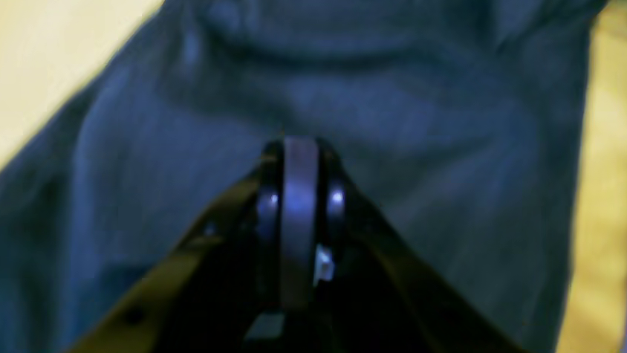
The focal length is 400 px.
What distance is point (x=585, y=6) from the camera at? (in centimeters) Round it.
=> 27
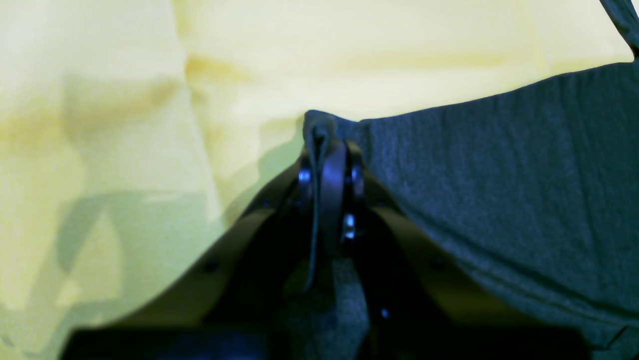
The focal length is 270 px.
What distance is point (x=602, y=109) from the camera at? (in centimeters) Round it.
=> 22
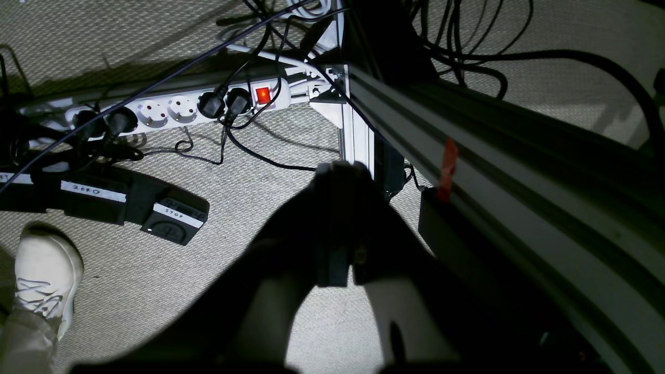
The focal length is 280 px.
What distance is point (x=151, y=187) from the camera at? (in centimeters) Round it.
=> 56
